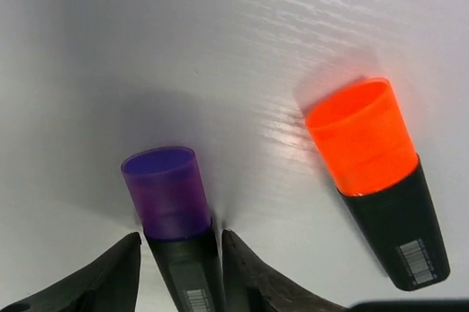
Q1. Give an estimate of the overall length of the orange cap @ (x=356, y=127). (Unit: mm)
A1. About 36 millimetres

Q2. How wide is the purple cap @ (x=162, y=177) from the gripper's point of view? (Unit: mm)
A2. About 25 millimetres

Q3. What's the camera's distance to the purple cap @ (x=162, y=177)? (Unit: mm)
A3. About 116 millimetres

